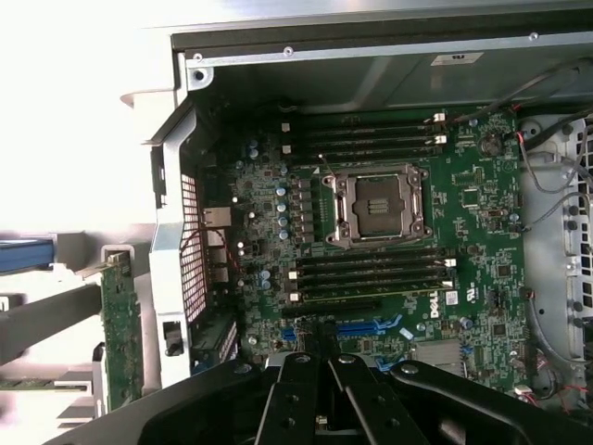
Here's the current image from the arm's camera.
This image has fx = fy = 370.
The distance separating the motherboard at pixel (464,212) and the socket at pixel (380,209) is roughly 0.084m.
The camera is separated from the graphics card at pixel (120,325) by 0.312m.
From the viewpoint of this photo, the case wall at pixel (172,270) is 0.201m away.
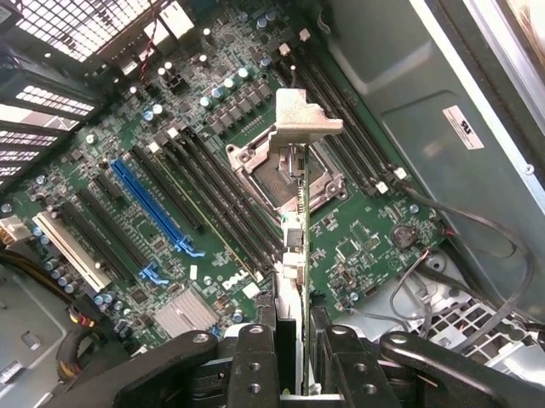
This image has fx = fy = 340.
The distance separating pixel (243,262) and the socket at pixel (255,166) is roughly 0.088m.
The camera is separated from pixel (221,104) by 0.293m.
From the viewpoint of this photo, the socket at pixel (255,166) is 0.297m away.
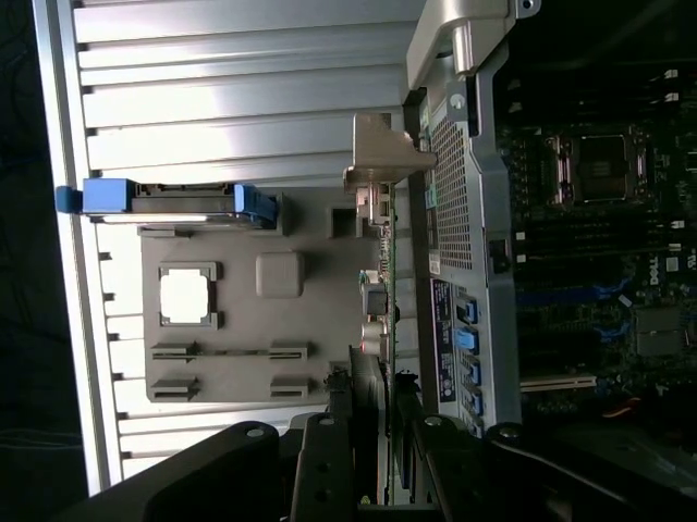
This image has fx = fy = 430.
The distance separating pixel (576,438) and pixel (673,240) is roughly 0.206m.
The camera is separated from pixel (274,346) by 0.400m.
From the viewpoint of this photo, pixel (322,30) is 0.405m away.
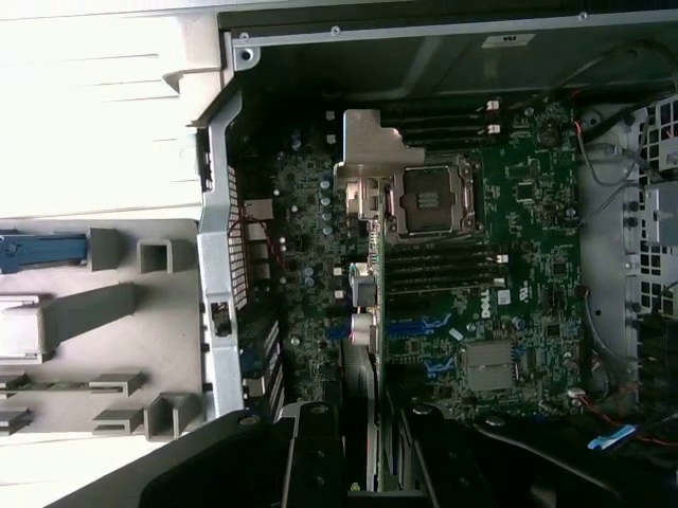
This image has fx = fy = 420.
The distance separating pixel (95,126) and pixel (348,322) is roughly 0.301m.
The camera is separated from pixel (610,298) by 0.407m.
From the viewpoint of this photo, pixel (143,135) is 0.391m away.
